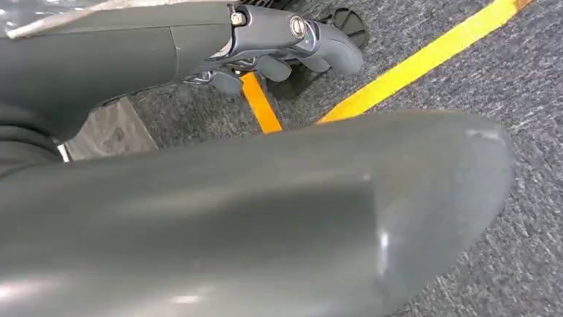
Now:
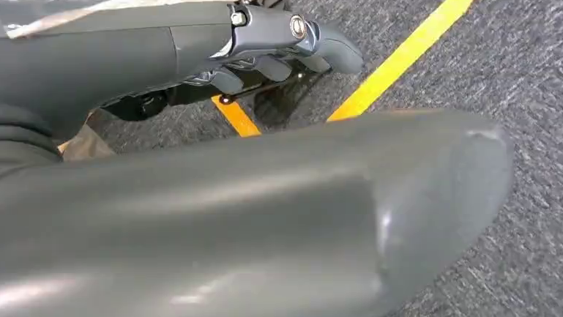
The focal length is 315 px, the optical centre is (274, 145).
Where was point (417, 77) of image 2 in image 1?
[436, 82]
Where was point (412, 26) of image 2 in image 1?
[445, 27]
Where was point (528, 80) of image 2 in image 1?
[546, 111]
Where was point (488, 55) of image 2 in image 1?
[515, 75]
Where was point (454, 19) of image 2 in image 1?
[490, 29]
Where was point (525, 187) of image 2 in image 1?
[510, 213]
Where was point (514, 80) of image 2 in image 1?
[532, 107]
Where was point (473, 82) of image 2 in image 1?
[490, 100]
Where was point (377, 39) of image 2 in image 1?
[405, 33]
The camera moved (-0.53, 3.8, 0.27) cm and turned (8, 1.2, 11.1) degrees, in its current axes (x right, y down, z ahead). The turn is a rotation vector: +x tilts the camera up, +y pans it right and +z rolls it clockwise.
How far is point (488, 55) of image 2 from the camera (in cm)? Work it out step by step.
Match in image 1: (515, 75)
Lens distortion: small
Without the rotation = (515, 75) rotated by (-8, -1.2, -11.1) degrees = (485, 78)
Shift in y = 78 - 55 = 23 px
Pixels from centre = 78 - 145 = -67 px
Depth = (focal length × move down - pixels from centre × move ahead) / shift = (315 × 3.8 - (-67) × 0.27) / 23 = (1197 - (-18.09)) / 23 = 1215.09 / 23 = 52.8 cm
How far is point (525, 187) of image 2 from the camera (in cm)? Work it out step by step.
Match in image 1: (510, 213)
Lens distortion: small
Without the rotation = (510, 213) rotated by (-8, -1.2, -11.1) degrees = (520, 211)
Shift in y = 211 - 187 = 24 px
Pixels from centre = 211 - 145 = 66 px
Depth = (focal length × move down - pixels from centre × move ahead) / shift = (315 × 3.8 - 66 × 0.27) / 24 = (1197 - 17.82) / 24 = 1179.18 / 24 = 49.1 cm
